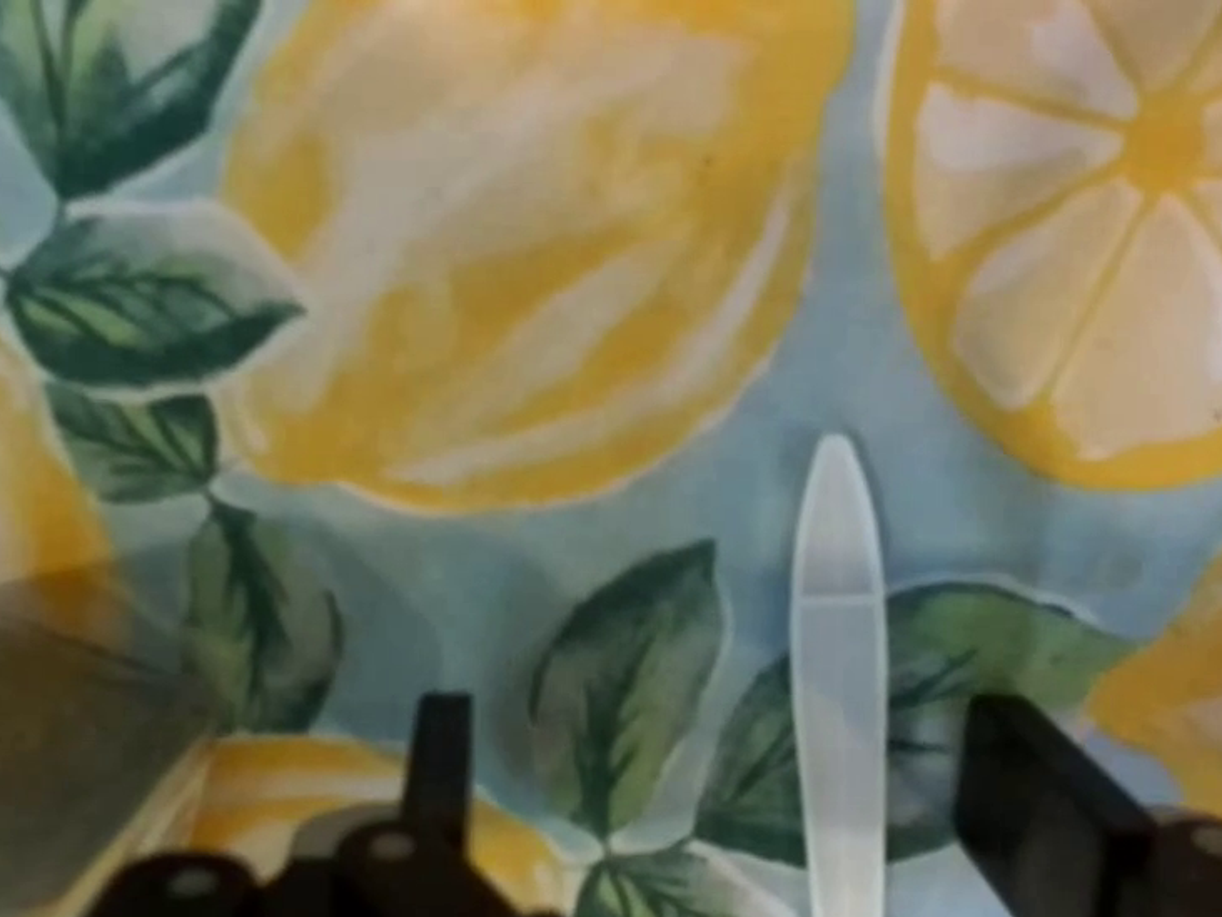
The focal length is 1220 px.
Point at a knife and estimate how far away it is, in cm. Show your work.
Location: (842, 717)
Endpoints: (795, 734), (887, 734)
Size in the image = 887 − 795 = 92 px
Actual size ≈ 1.2 cm
Distance from the camera = focal length × actual size ÷ size in the image = 1220 × 1.2 ÷ 92 = 15.9 cm
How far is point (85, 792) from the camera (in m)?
0.142
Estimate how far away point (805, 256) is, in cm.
14.6
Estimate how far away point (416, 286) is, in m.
0.152
